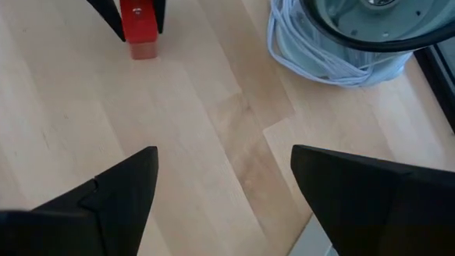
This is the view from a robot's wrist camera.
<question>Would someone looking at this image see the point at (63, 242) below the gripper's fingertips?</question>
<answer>Yes.</answer>
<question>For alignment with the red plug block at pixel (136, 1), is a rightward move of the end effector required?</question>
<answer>No.</answer>
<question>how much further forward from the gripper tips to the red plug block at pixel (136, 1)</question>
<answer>0.133 m or so.</answer>
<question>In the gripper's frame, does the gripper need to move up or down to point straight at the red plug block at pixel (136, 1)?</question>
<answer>The gripper should go up.</answer>
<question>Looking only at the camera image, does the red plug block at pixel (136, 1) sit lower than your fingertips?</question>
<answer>No.</answer>
